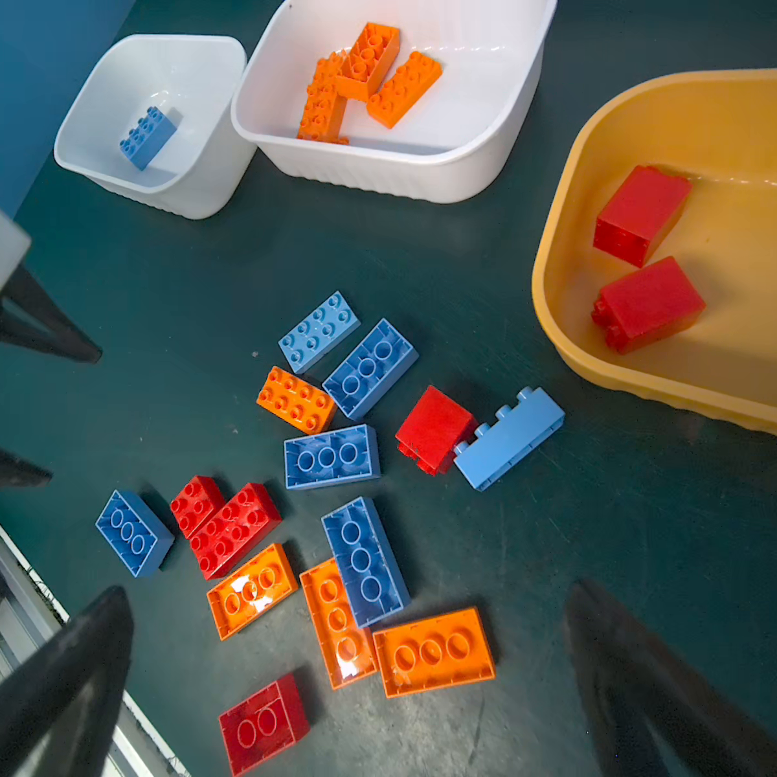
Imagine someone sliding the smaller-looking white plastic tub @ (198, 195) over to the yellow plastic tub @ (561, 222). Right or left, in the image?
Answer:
right
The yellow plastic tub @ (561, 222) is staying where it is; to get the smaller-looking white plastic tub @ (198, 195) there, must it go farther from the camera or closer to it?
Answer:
closer
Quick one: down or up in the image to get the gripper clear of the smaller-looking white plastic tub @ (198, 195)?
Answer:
down
